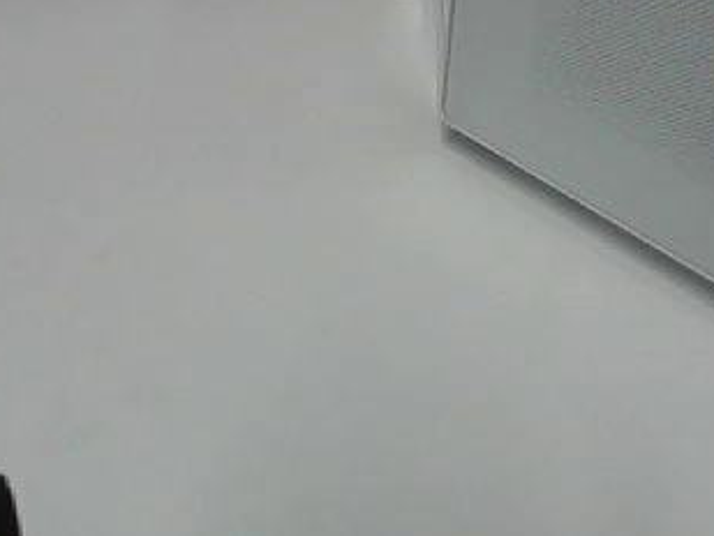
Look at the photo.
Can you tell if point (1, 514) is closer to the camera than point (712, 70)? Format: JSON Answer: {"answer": true}
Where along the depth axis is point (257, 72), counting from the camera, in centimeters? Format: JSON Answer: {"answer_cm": 58.9}
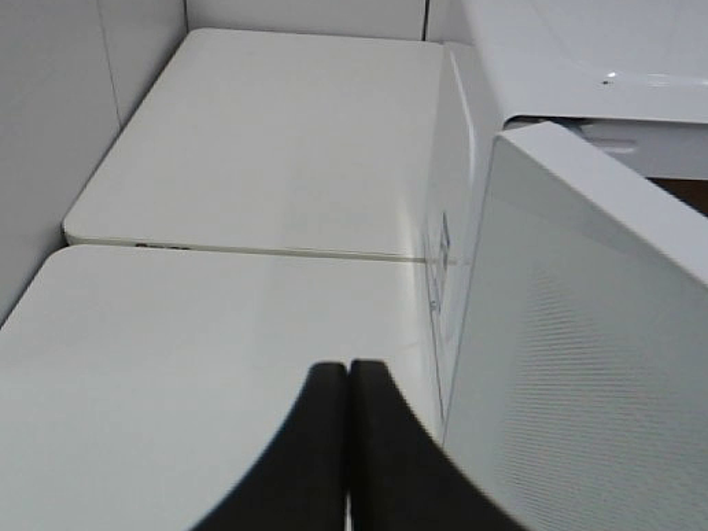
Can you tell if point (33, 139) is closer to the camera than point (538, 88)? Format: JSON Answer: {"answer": false}
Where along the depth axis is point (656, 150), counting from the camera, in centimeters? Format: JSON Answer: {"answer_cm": 32.3}
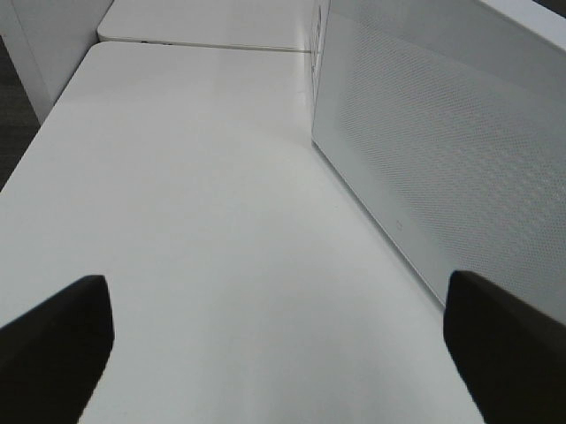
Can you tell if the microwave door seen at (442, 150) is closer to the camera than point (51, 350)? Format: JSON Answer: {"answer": false}
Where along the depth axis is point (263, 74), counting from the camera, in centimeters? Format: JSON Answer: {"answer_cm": 62.0}
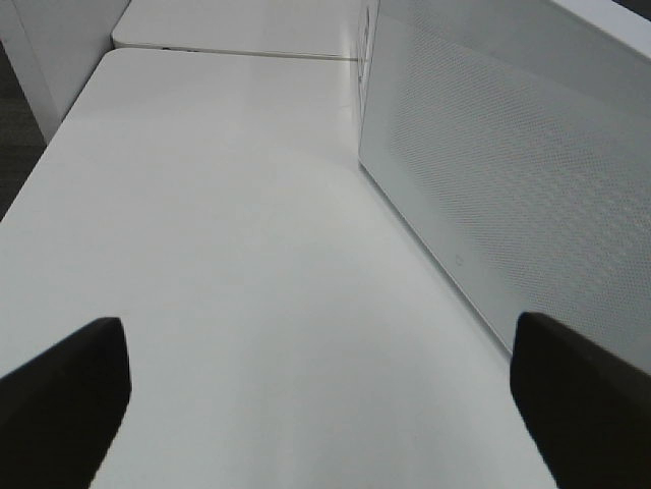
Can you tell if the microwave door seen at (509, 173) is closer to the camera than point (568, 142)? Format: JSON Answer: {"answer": false}
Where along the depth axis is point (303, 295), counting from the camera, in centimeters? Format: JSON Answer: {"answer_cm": 41.5}
